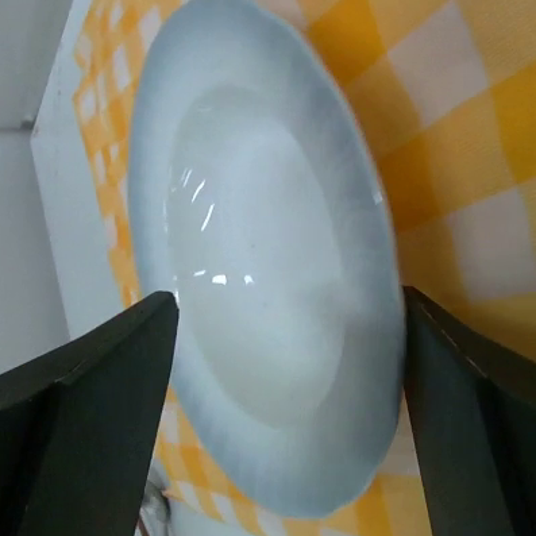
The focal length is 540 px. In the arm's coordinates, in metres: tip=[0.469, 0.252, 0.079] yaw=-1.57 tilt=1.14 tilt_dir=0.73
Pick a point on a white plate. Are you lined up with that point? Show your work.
White plate: pixel (261, 220)
Where the gripper would land if lowered straight down: (345, 288)
Gap right in the image ≈ -0.056 m
Gap up in the image ≈ 0.016 m
Image right, in the arm's axes = (cos(yaw), sin(yaw)) = (cos(-1.57), sin(-1.57)) = (0.001, -1.000)
Image up, in the arm's axes = (-sin(yaw), cos(yaw)) = (1.000, 0.001)
Move = gap right × image right + gap up × image up = -0.056 × (0.001, -1.000) + 0.016 × (1.000, 0.001) = (0.016, 0.056) m
New position = tip + move = (0.469, 0.252) + (0.016, 0.056) = (0.485, 0.308) m
Distance to move = √(0.016² + 0.056²) = 0.058 m
Lined up (within 0.02 m)? 0.058 ≥ 0.02, so no
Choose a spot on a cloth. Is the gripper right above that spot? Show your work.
Cloth: pixel (527, 54)
Where the gripper would land if lowered straight down: (345, 288)
Gap right in the image ≈ 0.049 m
Gap up in the image ≈ 0.061 m
Image right, in the arm's axes = (cos(yaw), sin(yaw)) = (cos(-1.57), sin(-1.57)) = (0.001, -1.000)
Image up, in the arm's axes = (-sin(yaw), cos(yaw)) = (1.000, 0.001)
Move = gap right × image right + gap up × image up = 0.049 × (0.001, -1.000) + 0.061 × (1.000, 0.001) = (0.061, -0.049) m
New position = tip + move = (0.469, 0.252) + (0.061, -0.049) = (0.530, 0.203) m
Distance to move = √(0.061² + (-0.049)²) = 0.078 m
Lined up (within 0.02 m)? 0.078 ≥ 0.02, so no
